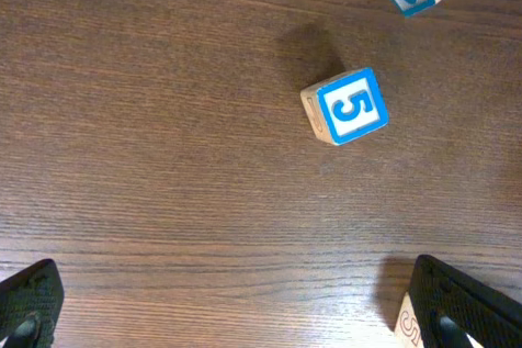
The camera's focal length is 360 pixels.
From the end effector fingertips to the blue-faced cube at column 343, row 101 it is 11 centimeters.
